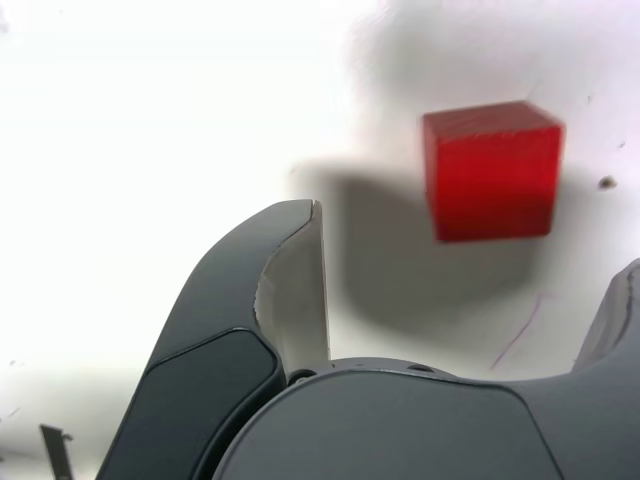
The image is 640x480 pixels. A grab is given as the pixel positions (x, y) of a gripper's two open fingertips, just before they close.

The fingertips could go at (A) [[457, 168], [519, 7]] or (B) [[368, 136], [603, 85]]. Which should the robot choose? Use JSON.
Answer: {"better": "B", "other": "finger_hits_object"}

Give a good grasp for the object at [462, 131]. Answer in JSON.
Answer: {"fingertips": [[369, 170], [591, 162]]}

